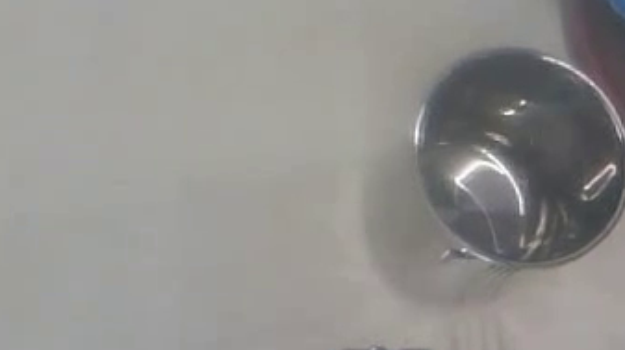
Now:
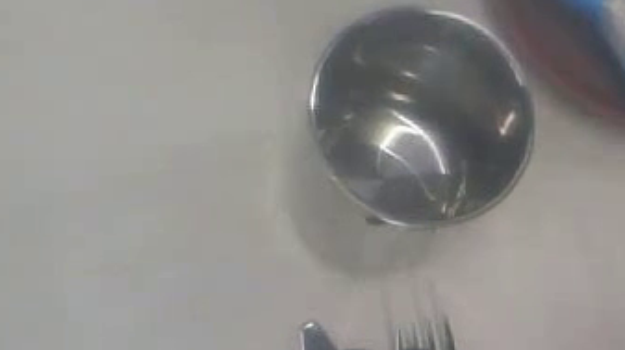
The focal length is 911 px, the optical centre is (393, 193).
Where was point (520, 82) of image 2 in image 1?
[620, 136]
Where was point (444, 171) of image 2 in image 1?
[523, 212]
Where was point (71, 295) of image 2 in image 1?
[152, 304]
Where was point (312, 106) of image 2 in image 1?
[415, 140]
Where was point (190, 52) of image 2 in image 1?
[281, 74]
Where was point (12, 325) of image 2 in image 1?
[93, 329]
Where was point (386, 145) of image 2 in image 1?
[461, 179]
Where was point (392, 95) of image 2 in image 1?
[485, 133]
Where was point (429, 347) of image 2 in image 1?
out of view
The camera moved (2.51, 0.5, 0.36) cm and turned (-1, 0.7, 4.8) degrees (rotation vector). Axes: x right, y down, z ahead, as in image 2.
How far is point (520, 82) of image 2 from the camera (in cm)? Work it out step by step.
Same point in image 1: (620, 136)
Lens distortion: small
Without the rotation = (620, 136) rotated by (1, -0.7, -4.8) degrees = (602, 102)
Parallax in x = 602 - 520 = 82 px
Pixels from centre = 602 - 393 = 209 px
Depth = (focal length * move right - pixels from centre * move ahead) / parallax = (911 * 2.51 - 209 * 0.36) / 82 = (2286.61 - 75.24) / 82 = 2211.37 / 82 = 27.0 cm
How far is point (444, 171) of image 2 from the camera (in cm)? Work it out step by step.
Same point in image 1: (523, 212)
Lens distortion: small
Without the rotation = (523, 212) rotated by (1, -0.7, -4.8) degrees = (512, 186)
Parallax in x = 512 - 444 = 68 px
Pixels from centre = 512 - 393 = 119 px
Depth = (focal length * move right - pixels from centre * move ahead) / parallax = (911 * 2.51 - 119 * 0.36) / 68 = (2286.61 - 42.84) / 68 = 2243.77 / 68 = 33.0 cm
